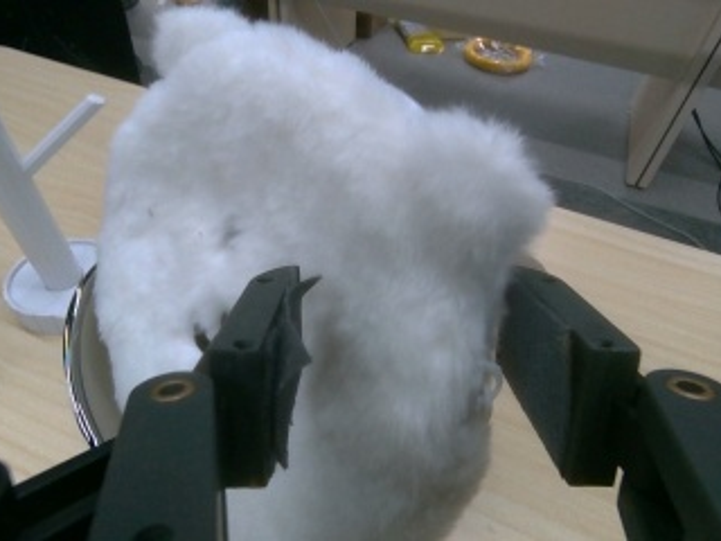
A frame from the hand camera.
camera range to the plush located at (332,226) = 0.09 metres
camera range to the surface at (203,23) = 0.14 metres
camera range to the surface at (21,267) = 0.27 metres
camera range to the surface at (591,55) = 1.30 metres
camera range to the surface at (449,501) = 0.12 metres
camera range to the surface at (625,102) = 1.86 metres
